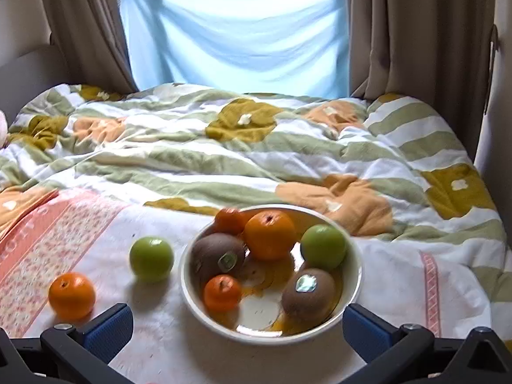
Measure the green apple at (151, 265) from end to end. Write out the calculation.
Actual size ≈ 5.3 cm
Opposite edges: (151, 236), (151, 282)
Size in pixels = 282 - 236 = 46 px
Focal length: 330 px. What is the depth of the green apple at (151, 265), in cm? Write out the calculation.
Distance from the camera = focal length × actual size / size in pixels = 330 × 5.3 / 46 = 38.0 cm
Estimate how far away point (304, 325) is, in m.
0.31
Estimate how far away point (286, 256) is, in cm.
39.8
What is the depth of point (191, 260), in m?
0.37
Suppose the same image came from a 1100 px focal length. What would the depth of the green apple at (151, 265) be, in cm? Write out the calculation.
Distance from the camera = focal length × actual size / size in pixels = 1100 × 5.3 / 46 = 126.7 cm
